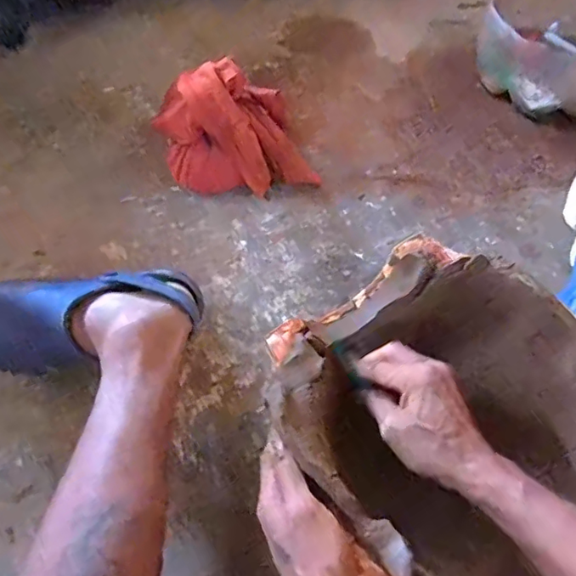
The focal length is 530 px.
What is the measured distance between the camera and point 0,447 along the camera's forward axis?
0.564 m

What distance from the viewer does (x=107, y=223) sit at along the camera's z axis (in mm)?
729

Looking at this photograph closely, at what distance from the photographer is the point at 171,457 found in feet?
1.829

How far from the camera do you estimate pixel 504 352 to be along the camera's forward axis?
50.8 centimetres

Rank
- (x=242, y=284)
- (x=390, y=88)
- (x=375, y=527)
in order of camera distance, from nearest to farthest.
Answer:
(x=375, y=527) < (x=242, y=284) < (x=390, y=88)

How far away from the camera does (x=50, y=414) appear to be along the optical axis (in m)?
0.595

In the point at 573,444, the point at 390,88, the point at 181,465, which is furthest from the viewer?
the point at 390,88

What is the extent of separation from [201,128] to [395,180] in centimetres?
28.5

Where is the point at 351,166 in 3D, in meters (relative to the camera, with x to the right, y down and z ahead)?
(0.093, -0.177, 0.775)

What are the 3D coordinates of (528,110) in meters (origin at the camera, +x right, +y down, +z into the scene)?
(0.366, -0.271, 0.804)

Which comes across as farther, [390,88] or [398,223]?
[390,88]

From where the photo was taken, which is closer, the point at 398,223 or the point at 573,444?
the point at 573,444

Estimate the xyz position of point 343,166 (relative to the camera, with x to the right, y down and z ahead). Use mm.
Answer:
(82, -179, 775)

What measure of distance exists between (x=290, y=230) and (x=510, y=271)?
12.54 inches

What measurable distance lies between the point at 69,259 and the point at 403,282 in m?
0.444

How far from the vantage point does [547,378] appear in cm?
48.6

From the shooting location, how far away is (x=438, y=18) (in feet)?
3.395

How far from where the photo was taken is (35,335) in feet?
1.840

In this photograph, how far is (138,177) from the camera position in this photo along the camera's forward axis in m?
0.760

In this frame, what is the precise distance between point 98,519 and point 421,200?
0.572m

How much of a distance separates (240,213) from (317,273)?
13.8 cm

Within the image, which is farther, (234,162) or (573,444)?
(234,162)
